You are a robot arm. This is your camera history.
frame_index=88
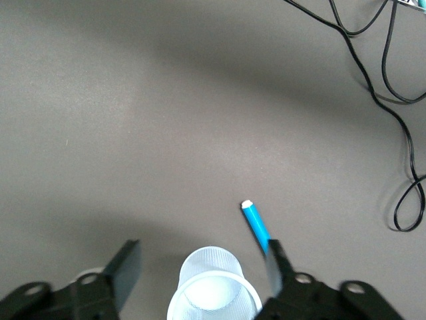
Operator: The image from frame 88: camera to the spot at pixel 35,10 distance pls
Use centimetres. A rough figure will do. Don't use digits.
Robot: thirty-five centimetres
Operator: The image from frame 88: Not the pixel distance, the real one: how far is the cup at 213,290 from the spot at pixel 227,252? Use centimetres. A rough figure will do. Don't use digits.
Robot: five centimetres
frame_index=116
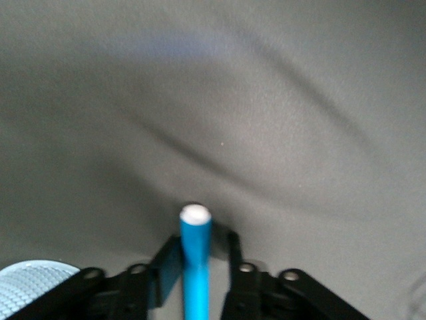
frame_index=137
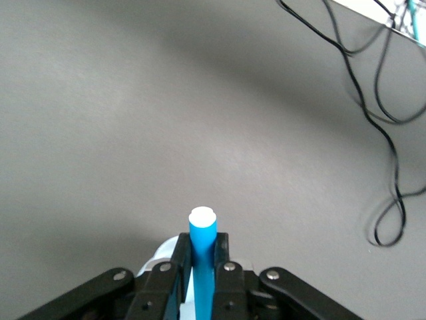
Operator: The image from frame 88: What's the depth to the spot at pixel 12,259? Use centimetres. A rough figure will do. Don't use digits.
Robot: thirty-two centimetres
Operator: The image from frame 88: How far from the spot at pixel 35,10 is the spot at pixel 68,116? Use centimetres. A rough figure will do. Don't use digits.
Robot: sixteen centimetres
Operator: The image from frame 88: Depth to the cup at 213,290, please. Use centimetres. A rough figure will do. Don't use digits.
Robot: thirty-one centimetres
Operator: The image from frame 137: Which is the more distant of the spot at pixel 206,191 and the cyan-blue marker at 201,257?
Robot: the spot at pixel 206,191
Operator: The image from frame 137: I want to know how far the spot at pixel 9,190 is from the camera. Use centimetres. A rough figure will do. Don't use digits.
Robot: thirty-two centimetres
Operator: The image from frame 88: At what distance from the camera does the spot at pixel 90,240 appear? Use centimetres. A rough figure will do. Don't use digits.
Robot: thirty-three centimetres
